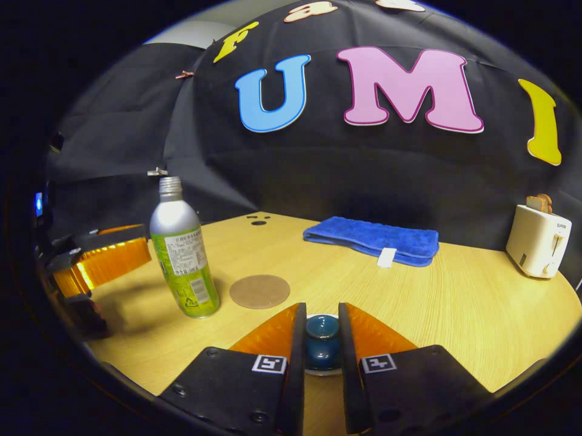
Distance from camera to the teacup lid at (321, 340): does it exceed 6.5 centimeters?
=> yes
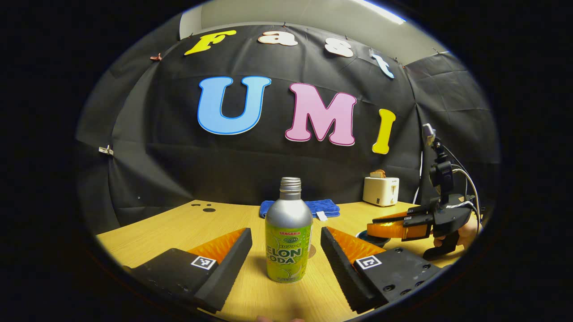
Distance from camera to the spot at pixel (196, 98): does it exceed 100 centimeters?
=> no
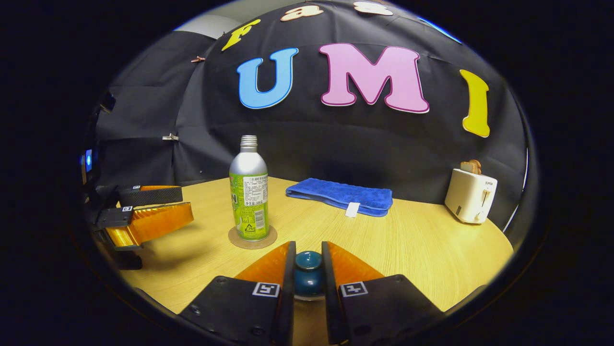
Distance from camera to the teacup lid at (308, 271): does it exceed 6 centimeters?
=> yes
